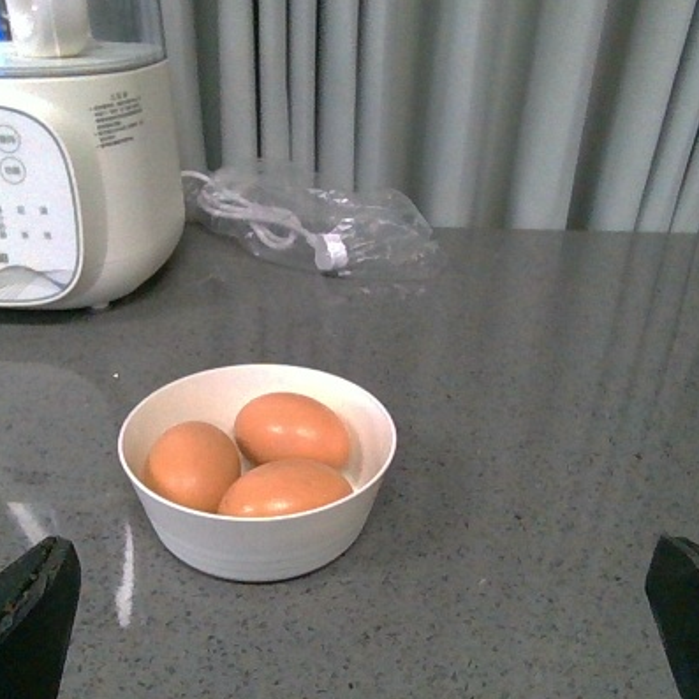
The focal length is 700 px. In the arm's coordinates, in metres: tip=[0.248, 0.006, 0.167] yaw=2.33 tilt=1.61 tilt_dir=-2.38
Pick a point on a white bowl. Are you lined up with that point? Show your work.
White bowl: at (259, 532)
Going straight down, the gripper lands: below the image
Gap right in the image: about -0.023 m
Gap up in the image: about 0.131 m
Image right, in the arm's axes = (cos(yaw), sin(yaw)) = (cos(2.33), sin(2.33)) = (-0.688, 0.725)
Image up, in the arm's axes = (-sin(yaw), cos(yaw)) = (-0.725, -0.688)
Move = gap right * image right + gap up * image up = -0.023 * (-0.688, 0.725) + 0.131 * (-0.725, -0.688) = (-0.079, -0.107) m
New position = tip + move = (0.248, 0.006) + (-0.079, -0.107) = (0.169, -0.101) m
Distance to move = sqrt((-0.079)^2 + (-0.107)^2) = 0.133 m
Lined up (within 0.02 m)? 0.133 >= 0.02, so no
